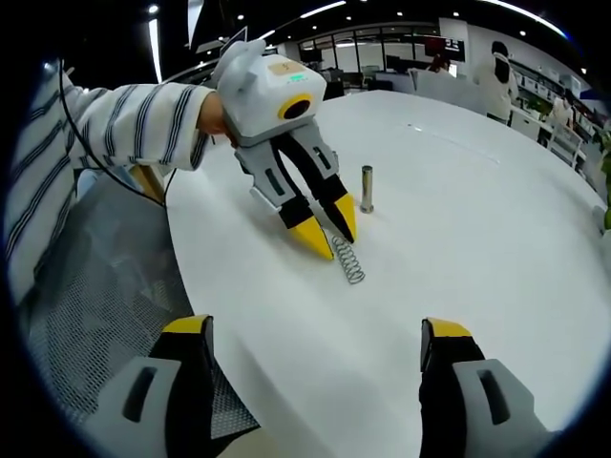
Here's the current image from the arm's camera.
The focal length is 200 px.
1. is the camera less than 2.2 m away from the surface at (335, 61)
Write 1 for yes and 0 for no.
0
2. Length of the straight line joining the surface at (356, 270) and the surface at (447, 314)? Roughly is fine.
about 0.10 m
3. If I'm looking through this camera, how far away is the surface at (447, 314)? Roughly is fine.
about 0.14 m
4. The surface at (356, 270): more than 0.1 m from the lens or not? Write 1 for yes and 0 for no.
1
